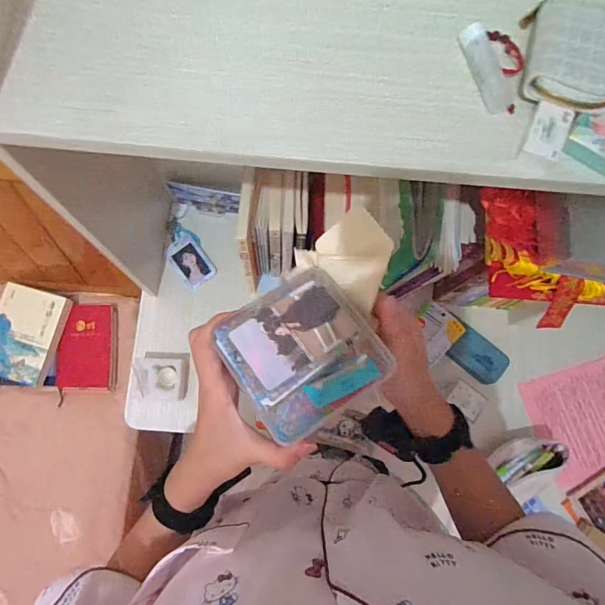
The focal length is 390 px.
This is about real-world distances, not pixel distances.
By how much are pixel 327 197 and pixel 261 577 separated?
0.56m

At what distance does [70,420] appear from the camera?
39.21 inches

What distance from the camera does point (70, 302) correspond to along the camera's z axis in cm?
100.0

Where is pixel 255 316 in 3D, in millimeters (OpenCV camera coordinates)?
(-37, 12, 301)

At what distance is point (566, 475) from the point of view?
740 mm

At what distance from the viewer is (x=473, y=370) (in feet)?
2.55

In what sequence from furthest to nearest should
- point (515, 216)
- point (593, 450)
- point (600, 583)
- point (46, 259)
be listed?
point (46, 259) > point (593, 450) > point (515, 216) > point (600, 583)

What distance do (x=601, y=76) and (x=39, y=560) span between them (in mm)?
1380

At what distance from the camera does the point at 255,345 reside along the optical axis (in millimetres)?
291

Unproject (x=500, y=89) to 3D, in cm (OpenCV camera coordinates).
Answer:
(17.5, -18.8, 37.7)

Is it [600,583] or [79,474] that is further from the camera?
[79,474]

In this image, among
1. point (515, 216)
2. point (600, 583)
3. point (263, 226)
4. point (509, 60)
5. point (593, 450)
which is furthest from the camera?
point (593, 450)

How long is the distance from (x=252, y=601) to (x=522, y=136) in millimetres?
420

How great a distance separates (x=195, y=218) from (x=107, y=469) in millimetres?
702

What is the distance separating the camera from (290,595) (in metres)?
0.23

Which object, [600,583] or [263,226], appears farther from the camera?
[263,226]

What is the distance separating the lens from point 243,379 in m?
0.28

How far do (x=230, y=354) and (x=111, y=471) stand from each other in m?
0.93

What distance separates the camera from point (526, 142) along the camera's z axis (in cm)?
36.3

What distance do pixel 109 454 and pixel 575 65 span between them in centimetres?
115.3

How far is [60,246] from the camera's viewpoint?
3.059ft

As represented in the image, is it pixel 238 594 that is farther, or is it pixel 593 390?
pixel 593 390

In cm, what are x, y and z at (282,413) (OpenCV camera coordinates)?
(-1.6, 8.5, 29.2)
